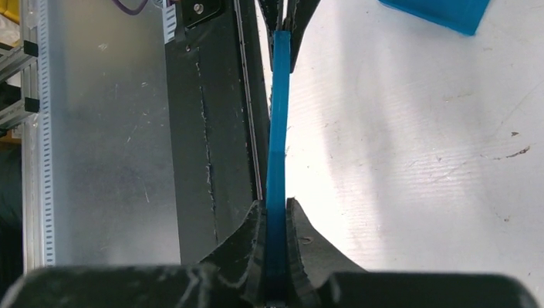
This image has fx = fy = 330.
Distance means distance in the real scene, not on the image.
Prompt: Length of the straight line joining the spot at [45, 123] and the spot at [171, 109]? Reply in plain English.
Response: They're about 14.5 inches apart.

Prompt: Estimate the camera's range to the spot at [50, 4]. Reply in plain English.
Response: Looks like 27.6 inches.

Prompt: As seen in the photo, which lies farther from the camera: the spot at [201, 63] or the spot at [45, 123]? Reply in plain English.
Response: It's the spot at [45, 123].

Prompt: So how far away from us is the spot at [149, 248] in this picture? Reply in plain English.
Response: Around 19.2 inches.

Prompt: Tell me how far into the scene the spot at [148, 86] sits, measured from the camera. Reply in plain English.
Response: That's 20.3 inches.

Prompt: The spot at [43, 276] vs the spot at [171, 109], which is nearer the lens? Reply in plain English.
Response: The closer one is the spot at [43, 276].

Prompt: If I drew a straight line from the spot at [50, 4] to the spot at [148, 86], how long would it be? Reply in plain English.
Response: approx 15.2 inches

